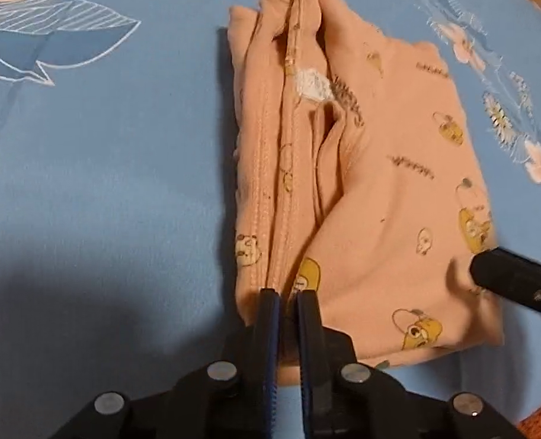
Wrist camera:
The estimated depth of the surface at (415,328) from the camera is 14.2 centimeters.
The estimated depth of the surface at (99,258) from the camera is 13.1 centimeters.
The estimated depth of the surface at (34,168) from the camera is 12.9 centimeters.
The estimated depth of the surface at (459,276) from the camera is 16.5 centimeters.
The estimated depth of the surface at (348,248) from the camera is 13.3 centimeters.
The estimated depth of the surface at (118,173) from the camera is 14.6 centimeters.
